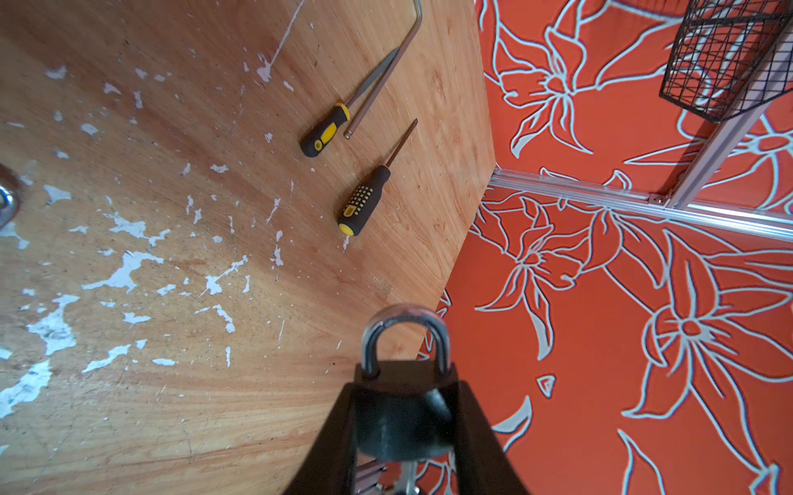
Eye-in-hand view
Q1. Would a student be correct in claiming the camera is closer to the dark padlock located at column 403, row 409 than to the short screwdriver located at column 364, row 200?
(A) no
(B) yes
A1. (B) yes

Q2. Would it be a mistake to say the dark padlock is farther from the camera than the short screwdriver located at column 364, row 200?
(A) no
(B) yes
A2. (B) yes

